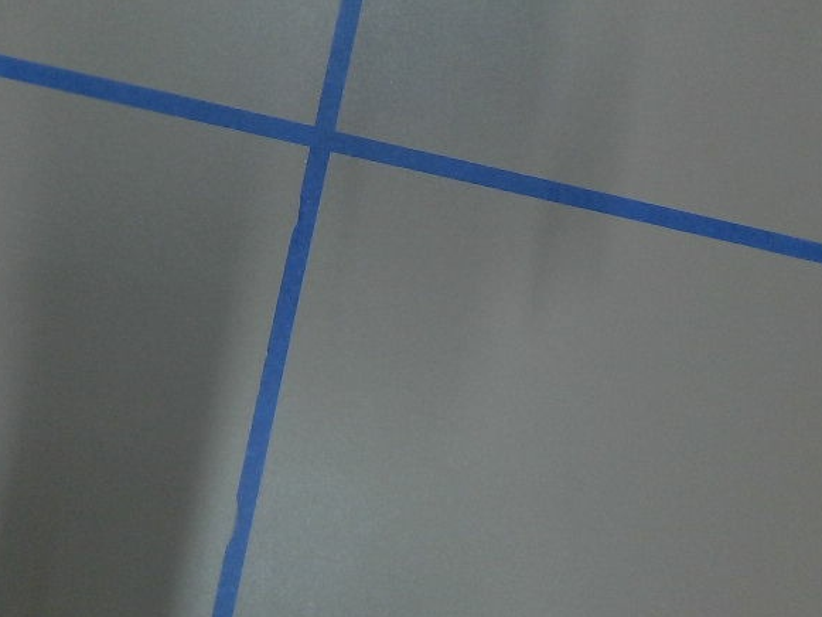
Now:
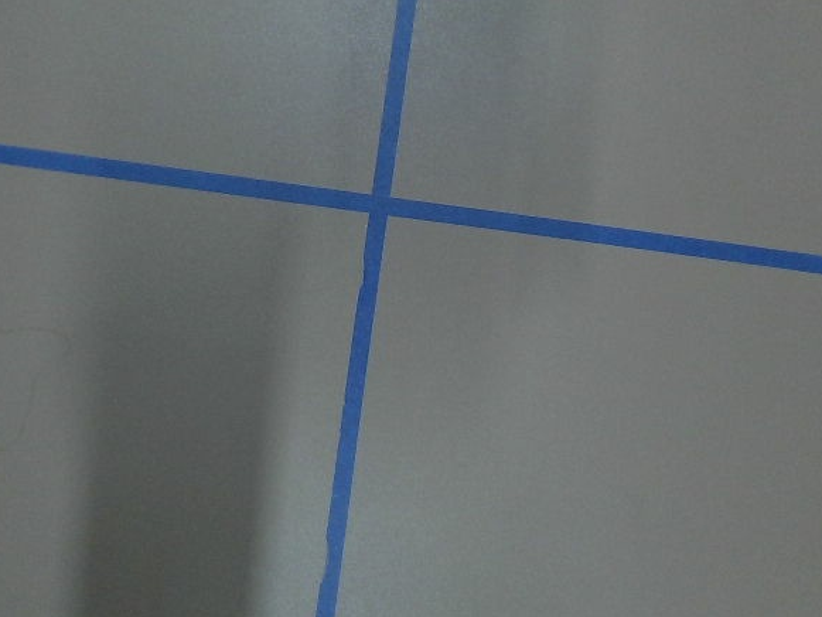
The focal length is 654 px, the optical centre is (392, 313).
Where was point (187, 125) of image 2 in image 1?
[111, 28]
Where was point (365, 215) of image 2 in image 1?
[305, 149]
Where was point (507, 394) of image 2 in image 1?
[445, 358]
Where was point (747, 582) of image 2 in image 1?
[680, 575]
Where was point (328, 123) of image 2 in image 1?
[272, 42]
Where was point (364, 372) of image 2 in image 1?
[291, 323]
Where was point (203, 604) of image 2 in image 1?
[96, 559]
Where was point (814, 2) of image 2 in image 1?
out of view
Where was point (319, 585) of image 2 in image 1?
[224, 547]
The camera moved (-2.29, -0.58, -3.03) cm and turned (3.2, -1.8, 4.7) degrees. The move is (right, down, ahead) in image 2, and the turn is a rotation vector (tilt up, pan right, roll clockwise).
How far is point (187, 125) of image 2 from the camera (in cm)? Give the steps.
In image 1: (111, 28)
Lens distortion: small
With the camera's turn undone = (111, 28) rotated by (-3.2, 1.8, -4.7) degrees = (121, 96)
Parallax in x = 121 - 187 = -66 px
Pixels from centre = 121 - 392 = -271 px
Depth = (focal length · move right - pixels from centre · move ahead) / parallax = (654 · (-2.29) - (-271) · (-3.03)) / (-66) = (-1497.66 - 821.13) / (-66) = -2318.79 / (-66) = 35.1 cm
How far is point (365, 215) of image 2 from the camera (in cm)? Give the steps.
In image 1: (305, 149)
Lens distortion: small
With the camera's turn undone = (305, 149) rotated by (-3.2, 1.8, -4.7) degrees = (315, 195)
Parallax in x = 315 - 365 = -50 px
Pixels from centre = 315 - 392 = -77 px
Depth = (focal length · move right - pixels from centre · move ahead) / parallax = (654 · (-2.29) - (-77) · (-3.03)) / (-50) = (-1497.66 - 233.31) / (-50) = -1730.97 / (-50) = 34.6 cm
